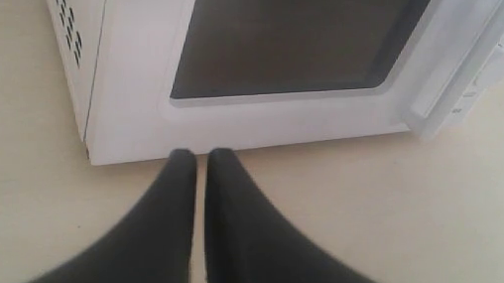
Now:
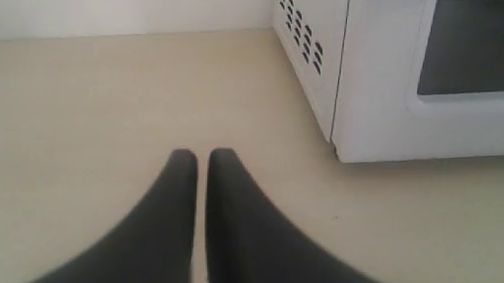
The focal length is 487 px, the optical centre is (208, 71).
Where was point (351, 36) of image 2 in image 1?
[107, 39]
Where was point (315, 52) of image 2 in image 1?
[76, 41]
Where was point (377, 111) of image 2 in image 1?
[130, 116]
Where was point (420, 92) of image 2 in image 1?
[172, 96]
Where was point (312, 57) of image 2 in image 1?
[73, 45]
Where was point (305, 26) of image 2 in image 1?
[69, 8]
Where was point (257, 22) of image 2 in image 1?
out of view
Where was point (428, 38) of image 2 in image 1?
[182, 48]
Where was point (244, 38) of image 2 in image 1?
[8, 0]
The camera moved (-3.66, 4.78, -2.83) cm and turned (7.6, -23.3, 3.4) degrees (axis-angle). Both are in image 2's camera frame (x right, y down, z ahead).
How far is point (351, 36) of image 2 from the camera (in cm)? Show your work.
Same point in image 1: (107, 39)
Lens distortion: small
Without the rotation = (107, 39) rotated by (-7.6, 23.3, -3.4) degrees = (308, 105)
Shift in y = 105 − 36 = 69 px
Pixels from centre = 105 − 71 = 34 px
Depth = (focal length × move down − pixels from centre × move ahead) / shift = (487 × 4.78 − 34 × (-2.83)) / 69 = (2327.86 − (-96.22)) / 69 = 2424.08 / 69 = 35.1 cm
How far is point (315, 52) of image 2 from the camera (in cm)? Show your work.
Same point in image 1: (76, 41)
Lens distortion: small
Without the rotation = (76, 41) rotated by (-7.6, 23.3, -3.4) degrees = (278, 108)
Shift in y = 108 − 52 = 56 px
Pixels from centre = 108 − 71 = 37 px
Depth = (focal length × move down − pixels from centre × move ahead) / shift = (487 × 4.78 − 37 × (-2.83)) / 56 = (2327.86 − (-104.71)) / 56 = 2432.57 / 56 = 43.4 cm
